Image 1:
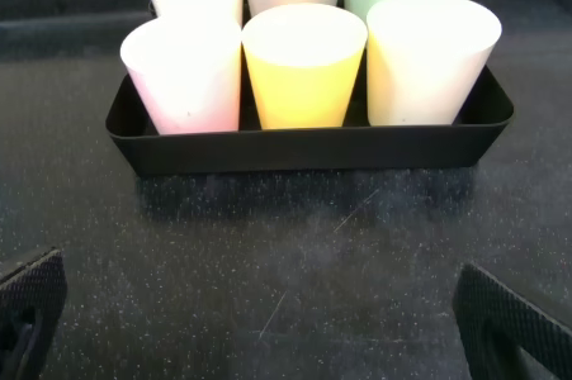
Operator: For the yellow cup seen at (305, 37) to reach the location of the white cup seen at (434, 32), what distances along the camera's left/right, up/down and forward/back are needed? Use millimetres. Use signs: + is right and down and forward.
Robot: (+84, -2, -6)
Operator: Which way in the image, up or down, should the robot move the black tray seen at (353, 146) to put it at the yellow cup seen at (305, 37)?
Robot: up
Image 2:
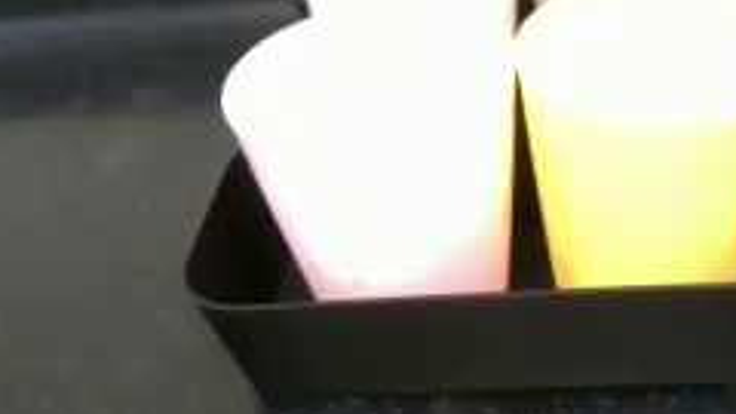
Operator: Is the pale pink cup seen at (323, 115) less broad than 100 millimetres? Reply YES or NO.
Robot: YES
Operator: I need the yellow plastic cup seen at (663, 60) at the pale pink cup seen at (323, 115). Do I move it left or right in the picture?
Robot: left
